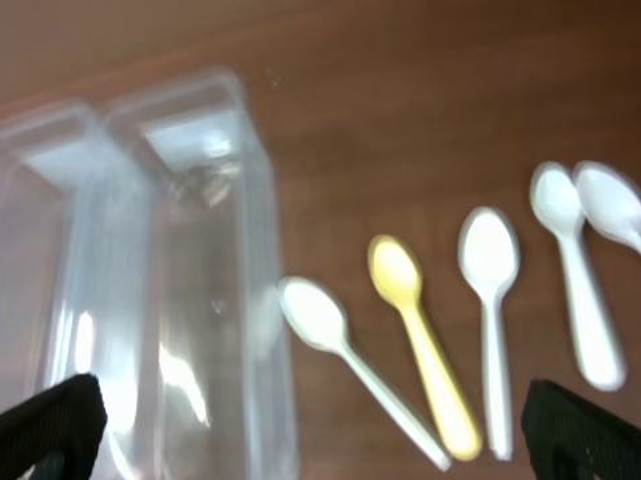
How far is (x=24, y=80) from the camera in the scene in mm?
566

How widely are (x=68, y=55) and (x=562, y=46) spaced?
558 mm

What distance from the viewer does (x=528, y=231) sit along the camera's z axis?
1.081 feet

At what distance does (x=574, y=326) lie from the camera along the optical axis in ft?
0.97

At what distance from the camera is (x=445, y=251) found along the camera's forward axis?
339 mm

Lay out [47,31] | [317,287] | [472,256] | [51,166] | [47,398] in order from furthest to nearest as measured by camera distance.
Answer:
[47,31], [51,166], [317,287], [472,256], [47,398]

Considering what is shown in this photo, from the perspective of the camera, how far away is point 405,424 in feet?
0.97

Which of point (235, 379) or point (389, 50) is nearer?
point (235, 379)

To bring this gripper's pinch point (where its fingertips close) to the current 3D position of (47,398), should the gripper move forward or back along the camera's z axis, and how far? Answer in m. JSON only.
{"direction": "back", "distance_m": 0.018}

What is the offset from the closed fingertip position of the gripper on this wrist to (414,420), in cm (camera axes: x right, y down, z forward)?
(6.6, 8.9, 20.1)

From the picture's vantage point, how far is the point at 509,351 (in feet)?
0.98

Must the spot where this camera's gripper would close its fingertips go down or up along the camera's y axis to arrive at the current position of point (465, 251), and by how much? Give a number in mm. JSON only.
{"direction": "up", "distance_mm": 26}

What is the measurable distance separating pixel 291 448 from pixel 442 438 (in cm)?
10.5

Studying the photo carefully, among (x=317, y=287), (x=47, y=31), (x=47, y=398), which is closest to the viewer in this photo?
(x=47, y=398)

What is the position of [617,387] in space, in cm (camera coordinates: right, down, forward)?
(18.8, 9.3, 27.5)

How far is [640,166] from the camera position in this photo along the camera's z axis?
32.9 centimetres

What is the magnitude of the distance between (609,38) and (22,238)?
0.61 meters

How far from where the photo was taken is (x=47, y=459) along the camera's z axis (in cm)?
7.7

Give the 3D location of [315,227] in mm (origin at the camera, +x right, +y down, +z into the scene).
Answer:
(-4, -11, 376)

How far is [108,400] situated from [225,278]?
0.458 ft

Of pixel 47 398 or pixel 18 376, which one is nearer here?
pixel 47 398

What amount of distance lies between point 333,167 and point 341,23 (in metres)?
0.19

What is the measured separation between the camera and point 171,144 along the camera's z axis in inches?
15.81

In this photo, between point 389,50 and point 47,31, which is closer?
point 389,50

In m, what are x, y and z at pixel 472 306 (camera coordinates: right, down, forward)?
(0.110, 0.048, 0.317)

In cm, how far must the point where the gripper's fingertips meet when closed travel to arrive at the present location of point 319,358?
24.1

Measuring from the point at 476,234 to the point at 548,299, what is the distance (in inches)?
2.69
